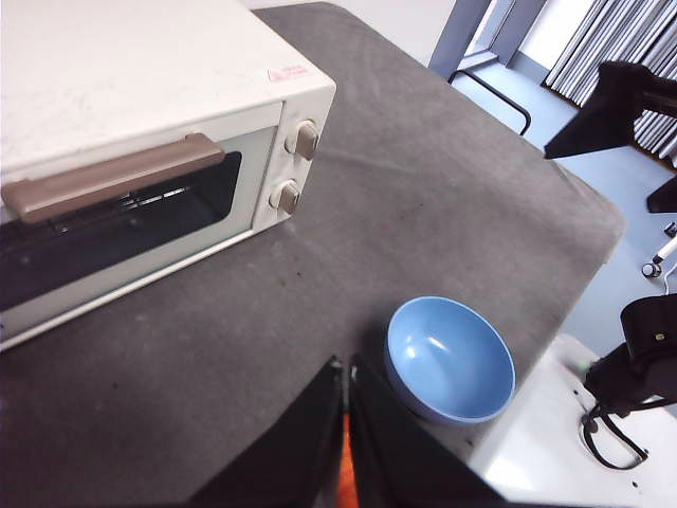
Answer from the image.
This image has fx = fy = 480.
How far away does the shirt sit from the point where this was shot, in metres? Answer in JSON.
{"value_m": null}
